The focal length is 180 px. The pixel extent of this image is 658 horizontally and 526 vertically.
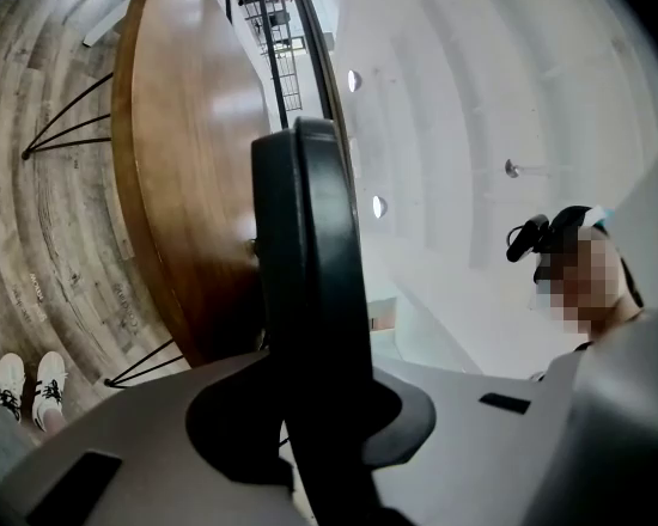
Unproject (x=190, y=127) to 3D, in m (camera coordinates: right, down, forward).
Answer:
(-0.143, -0.146, 0.131)

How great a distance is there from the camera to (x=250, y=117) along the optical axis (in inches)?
13.04

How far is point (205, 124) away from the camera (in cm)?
15.7

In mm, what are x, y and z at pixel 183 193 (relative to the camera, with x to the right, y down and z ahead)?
(-128, -63, 125)

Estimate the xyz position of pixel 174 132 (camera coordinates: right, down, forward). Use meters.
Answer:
(-0.138, -0.121, 0.107)

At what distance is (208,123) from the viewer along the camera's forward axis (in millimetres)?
165

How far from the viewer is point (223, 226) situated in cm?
18.7

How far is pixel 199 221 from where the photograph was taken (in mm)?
144

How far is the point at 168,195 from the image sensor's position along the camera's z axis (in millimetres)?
106

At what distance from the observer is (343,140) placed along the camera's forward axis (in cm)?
62.3

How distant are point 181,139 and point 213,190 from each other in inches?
2.65

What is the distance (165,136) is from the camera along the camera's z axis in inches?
3.85

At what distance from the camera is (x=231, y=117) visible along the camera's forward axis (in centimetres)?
23.3
